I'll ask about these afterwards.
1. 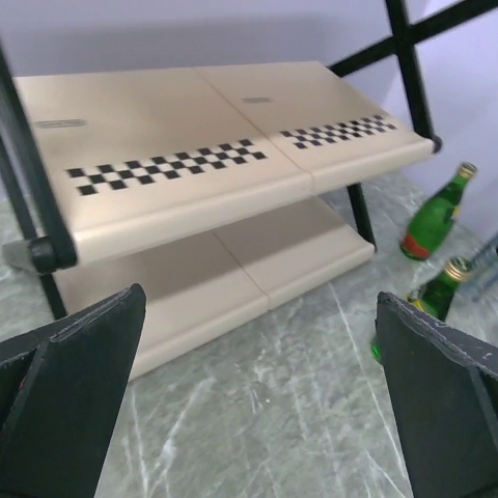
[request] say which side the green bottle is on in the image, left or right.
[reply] right
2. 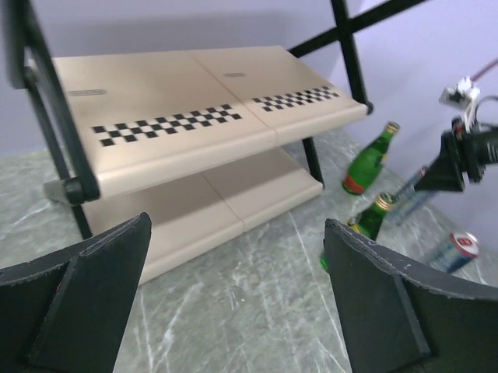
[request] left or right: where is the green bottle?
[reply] right
